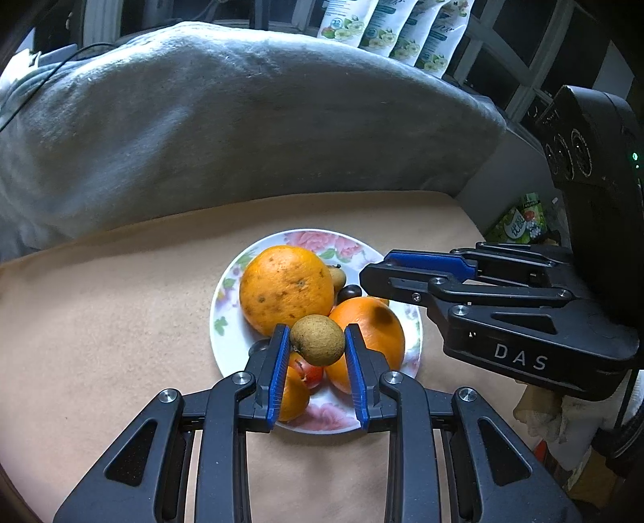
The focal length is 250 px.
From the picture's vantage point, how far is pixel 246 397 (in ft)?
0.237

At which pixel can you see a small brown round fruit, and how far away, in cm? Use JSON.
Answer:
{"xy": [317, 340], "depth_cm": 10.9}

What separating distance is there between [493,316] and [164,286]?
24.6 centimetres

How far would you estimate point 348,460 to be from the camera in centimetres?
15.7

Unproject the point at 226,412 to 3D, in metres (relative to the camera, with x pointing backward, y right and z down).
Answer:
(-0.061, -0.027, 0.043)

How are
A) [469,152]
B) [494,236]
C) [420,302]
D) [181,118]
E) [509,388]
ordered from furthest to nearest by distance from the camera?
1. [494,236]
2. [469,152]
3. [509,388]
4. [181,118]
5. [420,302]

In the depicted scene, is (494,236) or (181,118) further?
(494,236)

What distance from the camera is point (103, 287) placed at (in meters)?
0.181

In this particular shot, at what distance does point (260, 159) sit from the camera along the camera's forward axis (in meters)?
0.217

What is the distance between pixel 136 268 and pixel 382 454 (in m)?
0.289

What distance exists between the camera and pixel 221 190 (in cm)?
22.4

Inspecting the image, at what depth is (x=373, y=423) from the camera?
0.217 ft

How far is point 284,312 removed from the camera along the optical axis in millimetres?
164

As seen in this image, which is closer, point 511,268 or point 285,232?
point 511,268

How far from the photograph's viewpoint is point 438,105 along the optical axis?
0.736 feet

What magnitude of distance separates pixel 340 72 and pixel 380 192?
191 mm

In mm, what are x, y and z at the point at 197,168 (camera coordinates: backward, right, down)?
(-187, -105, -87)

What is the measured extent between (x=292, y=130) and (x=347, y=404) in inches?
9.40
